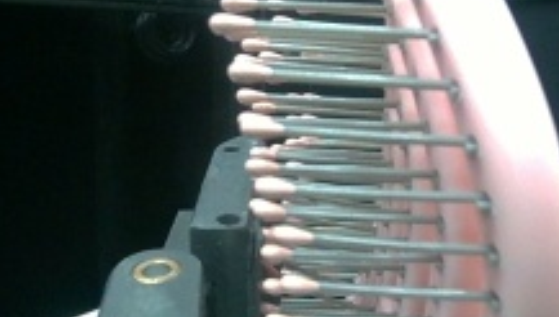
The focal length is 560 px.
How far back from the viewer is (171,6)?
126.1 cm

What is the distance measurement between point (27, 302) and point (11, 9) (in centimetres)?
63.5

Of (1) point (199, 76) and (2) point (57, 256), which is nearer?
(2) point (57, 256)

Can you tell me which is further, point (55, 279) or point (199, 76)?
point (199, 76)

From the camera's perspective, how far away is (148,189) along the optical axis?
56.63 inches

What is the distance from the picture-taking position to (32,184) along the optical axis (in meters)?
1.20

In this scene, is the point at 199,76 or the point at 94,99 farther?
the point at 199,76

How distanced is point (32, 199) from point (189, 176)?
422mm

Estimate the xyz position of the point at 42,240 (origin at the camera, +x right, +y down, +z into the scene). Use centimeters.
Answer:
(-52.3, 18.2, 125.4)

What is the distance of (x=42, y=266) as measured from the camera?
1268 mm

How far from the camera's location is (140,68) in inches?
52.98

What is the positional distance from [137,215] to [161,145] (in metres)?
0.18

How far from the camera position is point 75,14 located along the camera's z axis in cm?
118.5

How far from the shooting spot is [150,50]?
4.387ft

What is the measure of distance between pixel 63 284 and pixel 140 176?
0.31 meters

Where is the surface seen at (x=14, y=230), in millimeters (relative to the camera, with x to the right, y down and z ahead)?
(-559, 152, 1197)

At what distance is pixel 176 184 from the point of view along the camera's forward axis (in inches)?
58.77

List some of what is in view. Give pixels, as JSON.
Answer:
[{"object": "brush", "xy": [470, 155]}]
